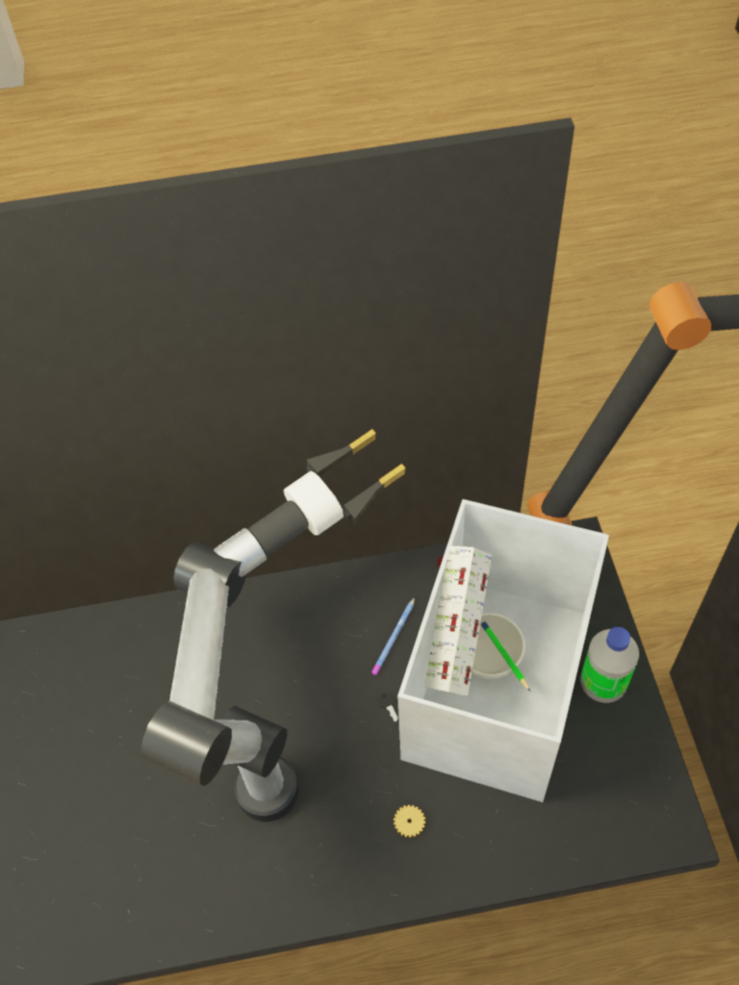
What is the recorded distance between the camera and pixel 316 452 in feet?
6.643

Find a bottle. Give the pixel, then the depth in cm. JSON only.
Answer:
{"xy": [609, 665], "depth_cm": 143.2}

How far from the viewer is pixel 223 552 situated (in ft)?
4.451

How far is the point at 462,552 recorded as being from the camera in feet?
4.589

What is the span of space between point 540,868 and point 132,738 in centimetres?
59.0

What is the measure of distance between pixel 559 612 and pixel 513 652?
0.104 m

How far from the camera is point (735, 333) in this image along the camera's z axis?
2856mm

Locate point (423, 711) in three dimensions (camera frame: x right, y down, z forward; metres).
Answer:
(0.067, 0.269, 1.312)

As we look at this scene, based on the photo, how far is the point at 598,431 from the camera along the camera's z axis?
1373mm

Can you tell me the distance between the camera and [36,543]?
210.9cm

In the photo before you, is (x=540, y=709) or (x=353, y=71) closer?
(x=540, y=709)

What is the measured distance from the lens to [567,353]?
284.0 centimetres

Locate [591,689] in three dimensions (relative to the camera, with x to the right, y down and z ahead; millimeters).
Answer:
(312, 277, 1502)

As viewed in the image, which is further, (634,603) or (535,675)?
(634,603)

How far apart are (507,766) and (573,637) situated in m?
0.272

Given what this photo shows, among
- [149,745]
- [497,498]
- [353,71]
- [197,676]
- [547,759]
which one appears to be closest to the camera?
[149,745]

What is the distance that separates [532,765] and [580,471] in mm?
389

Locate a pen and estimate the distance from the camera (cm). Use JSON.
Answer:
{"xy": [393, 637], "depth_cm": 157.8}

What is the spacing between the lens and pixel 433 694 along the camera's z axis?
153.0cm
